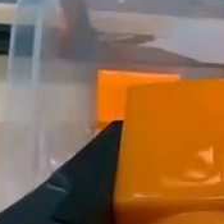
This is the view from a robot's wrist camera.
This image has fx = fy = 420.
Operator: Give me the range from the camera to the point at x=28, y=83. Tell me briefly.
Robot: The z-distance from the camera to the point at x=28, y=83 is 187 millimeters.
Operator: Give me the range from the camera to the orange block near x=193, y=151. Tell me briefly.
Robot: The z-distance from the camera to the orange block near x=193, y=151 is 78 millimeters.
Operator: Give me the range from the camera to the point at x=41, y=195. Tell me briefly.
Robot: The z-distance from the camera to the point at x=41, y=195 is 70 millimeters.
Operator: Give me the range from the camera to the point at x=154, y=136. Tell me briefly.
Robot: The z-distance from the camera to the point at x=154, y=136 is 82 millimeters.
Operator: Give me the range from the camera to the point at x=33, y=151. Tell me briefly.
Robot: The z-distance from the camera to the point at x=33, y=151 is 185 millimeters.
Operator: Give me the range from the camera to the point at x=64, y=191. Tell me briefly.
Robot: The z-distance from the camera to the point at x=64, y=191 is 70 millimeters.
